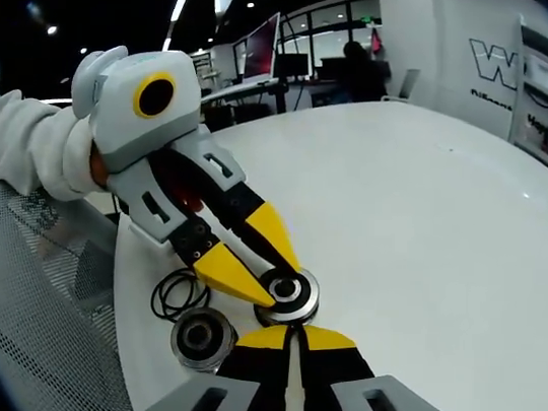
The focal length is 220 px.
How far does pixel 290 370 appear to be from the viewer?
95mm

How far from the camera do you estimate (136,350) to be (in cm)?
10.9

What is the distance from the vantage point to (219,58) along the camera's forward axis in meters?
3.414

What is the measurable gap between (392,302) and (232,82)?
14.001 feet

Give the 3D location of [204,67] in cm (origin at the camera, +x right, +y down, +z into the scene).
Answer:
(-132.3, -251.2, 318.7)

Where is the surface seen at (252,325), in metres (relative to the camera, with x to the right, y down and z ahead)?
(-0.016, 0.078, 0.125)

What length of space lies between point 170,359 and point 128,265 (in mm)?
120

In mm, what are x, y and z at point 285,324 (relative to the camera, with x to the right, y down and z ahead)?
(6, 69, 112)

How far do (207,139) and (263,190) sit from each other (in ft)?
0.390

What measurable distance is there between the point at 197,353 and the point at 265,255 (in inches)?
2.99

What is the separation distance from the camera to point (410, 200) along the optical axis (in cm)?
20.7

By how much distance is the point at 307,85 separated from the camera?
5.550 ft

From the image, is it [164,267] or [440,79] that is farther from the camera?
[440,79]

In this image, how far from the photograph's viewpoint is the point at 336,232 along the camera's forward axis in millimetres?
184

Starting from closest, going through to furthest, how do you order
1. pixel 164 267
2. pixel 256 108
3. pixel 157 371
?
pixel 157 371
pixel 164 267
pixel 256 108

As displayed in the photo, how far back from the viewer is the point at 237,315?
0.133 metres

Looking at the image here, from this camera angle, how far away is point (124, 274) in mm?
173

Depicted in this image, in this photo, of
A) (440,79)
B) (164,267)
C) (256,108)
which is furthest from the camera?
(256,108)

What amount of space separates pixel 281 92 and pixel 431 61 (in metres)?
1.691

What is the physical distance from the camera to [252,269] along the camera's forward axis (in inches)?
6.45

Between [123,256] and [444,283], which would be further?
[123,256]

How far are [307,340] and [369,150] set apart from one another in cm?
32.3
